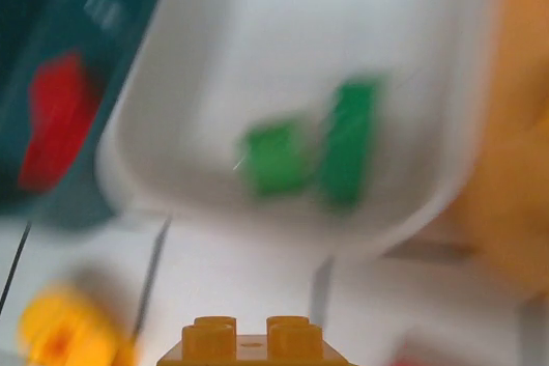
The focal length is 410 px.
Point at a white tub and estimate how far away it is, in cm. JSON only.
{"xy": [237, 55], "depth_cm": 27.4}
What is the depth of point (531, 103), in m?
0.219
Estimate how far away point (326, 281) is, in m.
0.219
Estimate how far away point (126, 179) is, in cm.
19.3
